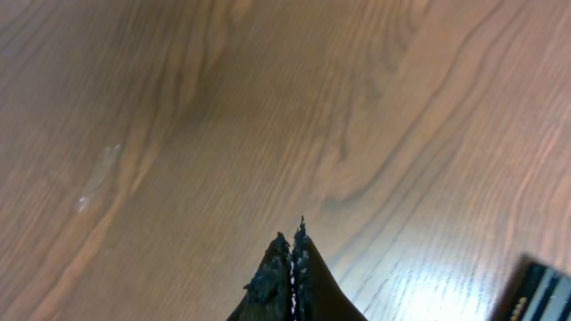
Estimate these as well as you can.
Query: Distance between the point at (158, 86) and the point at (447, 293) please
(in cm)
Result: The point at (158, 86) and the point at (447, 293) sit about 37.5 cm from each other.
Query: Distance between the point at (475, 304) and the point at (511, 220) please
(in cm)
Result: The point at (475, 304) and the point at (511, 220) sit about 9.2 cm from each other.
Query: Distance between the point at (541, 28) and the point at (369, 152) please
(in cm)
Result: The point at (541, 28) and the point at (369, 152) sit about 23.1 cm from each other.
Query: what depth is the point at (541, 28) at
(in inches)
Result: From the lens, the point at (541, 28) is about 12.2 in away.
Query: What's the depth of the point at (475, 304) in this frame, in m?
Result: From the viewpoint of this photo, the point at (475, 304) is 0.285 m away.
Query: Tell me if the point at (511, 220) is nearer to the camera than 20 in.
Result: Yes
